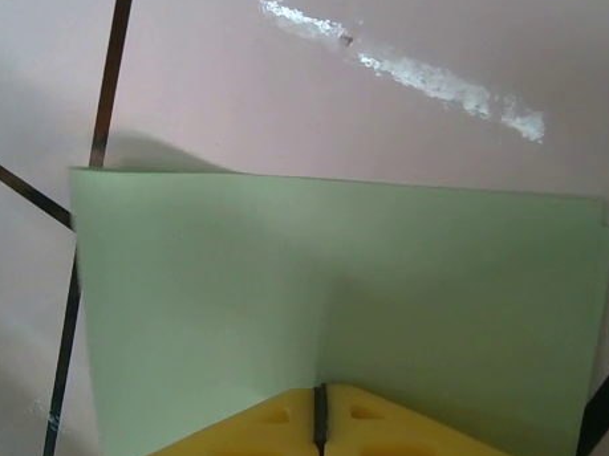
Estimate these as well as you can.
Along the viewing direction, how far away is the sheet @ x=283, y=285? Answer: 9.4 centimeters
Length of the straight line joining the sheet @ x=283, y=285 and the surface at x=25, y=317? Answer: 8.1 centimeters
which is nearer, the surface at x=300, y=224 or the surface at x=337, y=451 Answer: the surface at x=337, y=451
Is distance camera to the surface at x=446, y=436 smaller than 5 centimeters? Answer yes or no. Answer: no
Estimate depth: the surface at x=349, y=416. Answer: 7.8 centimeters
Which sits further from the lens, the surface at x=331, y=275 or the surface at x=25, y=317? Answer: the surface at x=25, y=317
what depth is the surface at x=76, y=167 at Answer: 11.2 centimeters
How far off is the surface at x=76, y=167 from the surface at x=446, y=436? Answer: 9.0 centimeters
